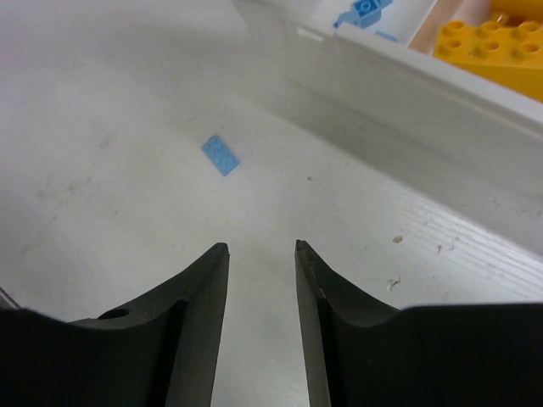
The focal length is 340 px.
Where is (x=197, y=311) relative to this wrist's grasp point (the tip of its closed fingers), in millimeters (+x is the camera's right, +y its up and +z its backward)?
(-15, -9, 60)

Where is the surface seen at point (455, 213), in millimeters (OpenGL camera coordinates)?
(111, -4, -204)

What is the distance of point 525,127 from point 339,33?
78mm

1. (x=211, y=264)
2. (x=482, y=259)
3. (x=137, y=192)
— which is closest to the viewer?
(x=211, y=264)

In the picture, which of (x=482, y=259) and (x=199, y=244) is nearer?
(x=482, y=259)

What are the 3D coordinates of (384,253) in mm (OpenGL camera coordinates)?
(71, -30, -212)

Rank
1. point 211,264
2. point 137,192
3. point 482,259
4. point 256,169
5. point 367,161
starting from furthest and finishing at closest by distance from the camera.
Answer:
point 137,192, point 256,169, point 367,161, point 482,259, point 211,264

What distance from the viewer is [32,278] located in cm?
28.9

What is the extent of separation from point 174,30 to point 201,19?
1.04 inches

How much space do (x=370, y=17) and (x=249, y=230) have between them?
17.0cm

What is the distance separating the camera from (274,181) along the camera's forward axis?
0.240 metres

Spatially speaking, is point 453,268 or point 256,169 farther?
point 256,169

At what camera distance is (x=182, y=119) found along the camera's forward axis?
0.887 ft

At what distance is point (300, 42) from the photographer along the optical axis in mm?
153

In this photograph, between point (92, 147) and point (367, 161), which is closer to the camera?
point (367, 161)

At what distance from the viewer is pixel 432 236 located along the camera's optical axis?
0.205m

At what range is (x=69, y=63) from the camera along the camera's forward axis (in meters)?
0.318

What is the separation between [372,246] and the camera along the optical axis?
0.214m

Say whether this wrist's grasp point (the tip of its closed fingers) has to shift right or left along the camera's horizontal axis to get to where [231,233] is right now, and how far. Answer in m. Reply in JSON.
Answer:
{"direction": "left", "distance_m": 0.025}

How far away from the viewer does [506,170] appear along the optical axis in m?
0.171

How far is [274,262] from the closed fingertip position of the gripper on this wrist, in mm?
84

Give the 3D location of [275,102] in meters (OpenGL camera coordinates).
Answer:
(0.002, 0.077, -0.249)

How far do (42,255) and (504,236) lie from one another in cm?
35.1

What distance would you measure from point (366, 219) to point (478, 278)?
0.073 meters

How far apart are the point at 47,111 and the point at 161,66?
0.421ft

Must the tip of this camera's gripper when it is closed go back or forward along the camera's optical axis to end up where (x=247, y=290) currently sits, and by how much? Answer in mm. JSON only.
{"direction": "forward", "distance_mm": 84}

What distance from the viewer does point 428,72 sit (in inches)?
4.97
